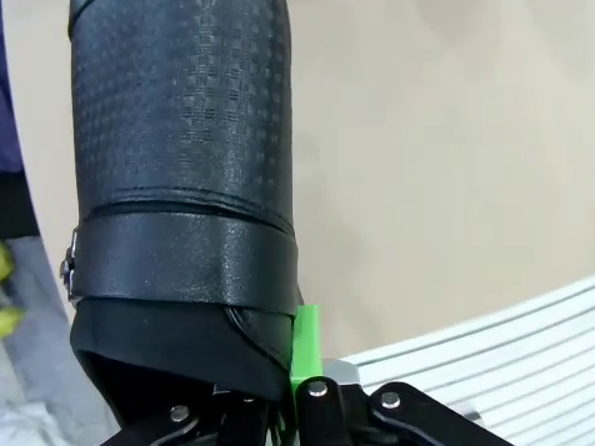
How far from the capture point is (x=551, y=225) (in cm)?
36.8

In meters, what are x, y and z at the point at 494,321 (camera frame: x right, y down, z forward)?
(0.245, 0.123, 0.523)

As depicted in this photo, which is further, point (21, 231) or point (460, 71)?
point (21, 231)

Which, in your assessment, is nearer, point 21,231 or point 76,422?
point 21,231

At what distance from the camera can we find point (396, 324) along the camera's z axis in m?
0.376

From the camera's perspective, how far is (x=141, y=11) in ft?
0.354

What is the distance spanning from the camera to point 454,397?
53.5cm

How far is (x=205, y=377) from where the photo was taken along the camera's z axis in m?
0.101

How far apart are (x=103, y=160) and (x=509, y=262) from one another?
357mm

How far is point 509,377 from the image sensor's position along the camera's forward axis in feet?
1.749

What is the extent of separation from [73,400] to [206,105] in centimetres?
161.9

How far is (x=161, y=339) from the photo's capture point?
0.329 feet

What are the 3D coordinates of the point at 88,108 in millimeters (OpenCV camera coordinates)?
(-57, -31, 113)

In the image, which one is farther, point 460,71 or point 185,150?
point 460,71

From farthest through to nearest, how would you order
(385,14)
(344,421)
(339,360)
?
(339,360), (385,14), (344,421)

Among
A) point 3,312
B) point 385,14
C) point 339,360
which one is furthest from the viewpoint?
point 3,312

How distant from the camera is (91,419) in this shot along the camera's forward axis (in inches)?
54.63

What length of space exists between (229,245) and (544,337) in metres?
0.560

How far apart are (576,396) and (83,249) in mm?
679

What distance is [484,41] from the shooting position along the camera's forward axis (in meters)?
0.347

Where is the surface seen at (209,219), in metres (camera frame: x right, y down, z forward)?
(-0.021, -0.001, 0.106)

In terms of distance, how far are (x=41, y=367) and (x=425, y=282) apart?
1.478 m

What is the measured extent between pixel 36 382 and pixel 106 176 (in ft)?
5.409
